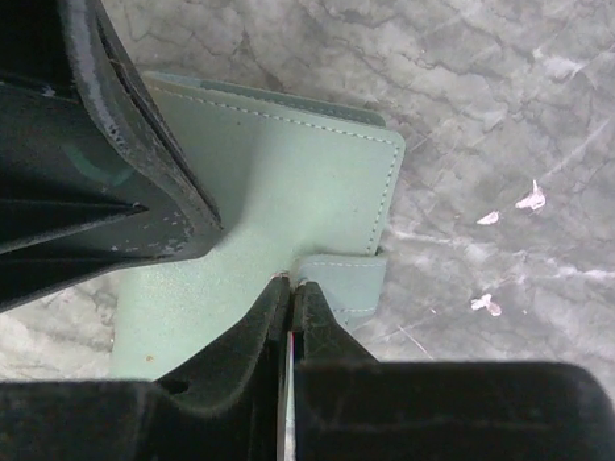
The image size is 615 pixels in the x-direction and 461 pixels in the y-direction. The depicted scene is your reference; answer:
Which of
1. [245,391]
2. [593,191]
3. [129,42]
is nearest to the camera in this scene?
[245,391]

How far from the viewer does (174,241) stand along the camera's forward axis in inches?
5.27

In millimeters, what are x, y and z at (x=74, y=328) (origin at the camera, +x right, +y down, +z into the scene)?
(-81, 34, 181)

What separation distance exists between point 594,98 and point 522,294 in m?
0.072

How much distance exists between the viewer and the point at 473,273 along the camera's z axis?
18.4 cm

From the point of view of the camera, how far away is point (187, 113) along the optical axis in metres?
0.142

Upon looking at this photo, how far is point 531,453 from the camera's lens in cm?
3.0

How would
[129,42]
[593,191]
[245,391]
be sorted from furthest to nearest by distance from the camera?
1. [593,191]
2. [129,42]
3. [245,391]

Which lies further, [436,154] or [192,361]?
[436,154]

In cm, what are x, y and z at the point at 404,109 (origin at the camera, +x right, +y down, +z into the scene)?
(3.1, -3.8, 16.4)

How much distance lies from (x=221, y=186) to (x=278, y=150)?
20 mm

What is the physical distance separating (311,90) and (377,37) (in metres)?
0.025

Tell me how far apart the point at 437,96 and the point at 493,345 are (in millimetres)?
96

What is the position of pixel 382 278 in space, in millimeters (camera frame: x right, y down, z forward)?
(24, 16, 168)

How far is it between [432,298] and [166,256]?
0.097 meters

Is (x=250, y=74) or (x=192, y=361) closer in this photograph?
(x=192, y=361)

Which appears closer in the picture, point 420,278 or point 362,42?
point 362,42

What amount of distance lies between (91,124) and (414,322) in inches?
5.41

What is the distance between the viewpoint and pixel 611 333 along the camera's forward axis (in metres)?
0.197

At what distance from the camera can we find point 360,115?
0.162 meters

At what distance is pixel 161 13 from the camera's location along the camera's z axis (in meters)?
0.150

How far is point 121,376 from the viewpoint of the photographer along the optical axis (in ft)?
0.580

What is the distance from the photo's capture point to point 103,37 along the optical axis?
87mm
